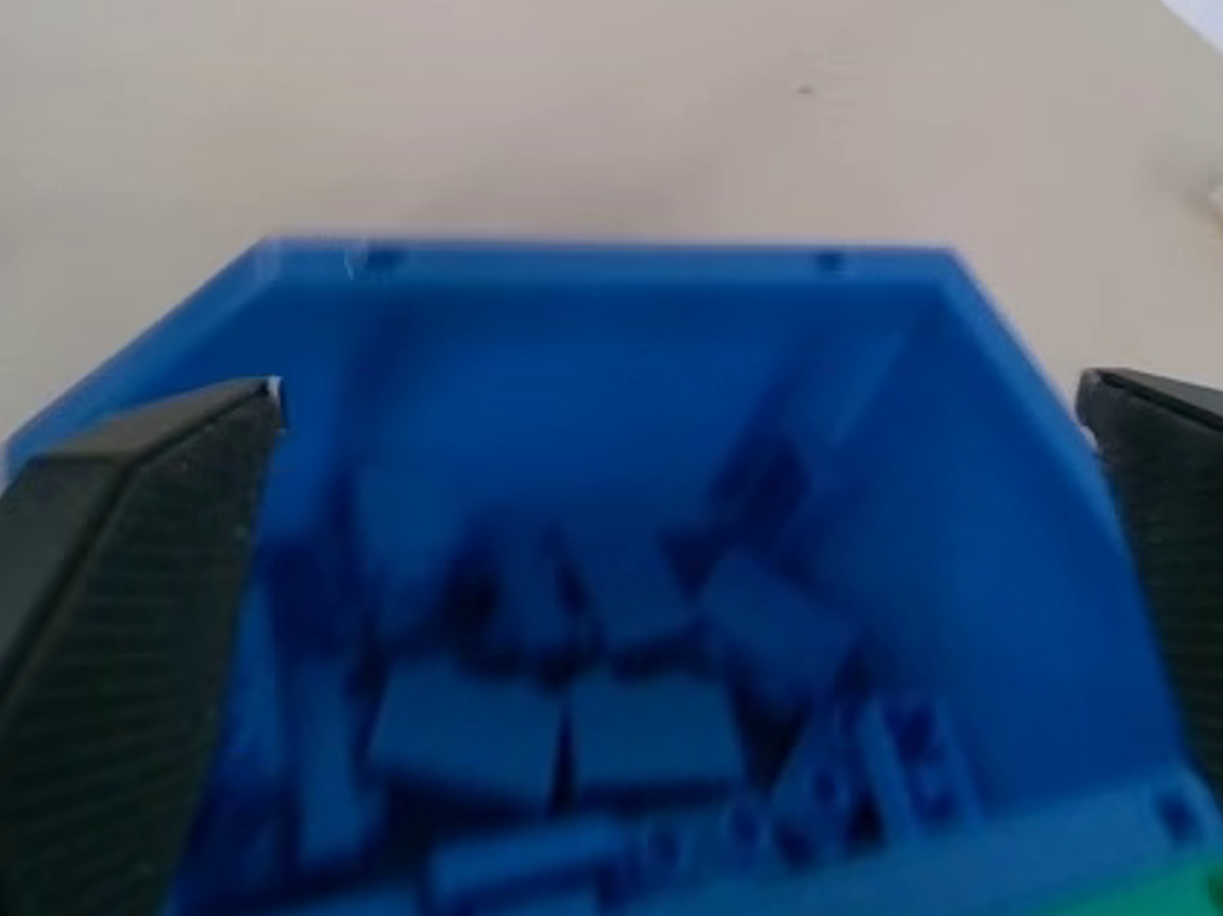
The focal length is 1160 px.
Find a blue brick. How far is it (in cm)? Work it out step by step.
Position in the image: (786, 646)
Edge pixels: (702, 596), (835, 680)
Size in the image = sqrt((835 - 702)**2 + (680 - 596)**2) = 157 px
Physical size ~ 3.0 cm
Depth = focal length * physical size / size in the image = 1160 * 3.0 / 157 = 22.2 cm
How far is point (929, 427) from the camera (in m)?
0.220
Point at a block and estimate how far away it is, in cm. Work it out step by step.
Position in the image: (456, 733)
Edge pixels: (381, 708), (555, 758)
Size in the image = sqrt((555 - 381)**2 + (758 - 708)**2) = 181 px
Physical size ~ 3.0 cm
Depth = focal length * physical size / size in the image = 1160 * 3.0 / 181 = 19.2 cm
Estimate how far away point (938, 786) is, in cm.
20.1
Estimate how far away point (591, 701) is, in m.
0.202
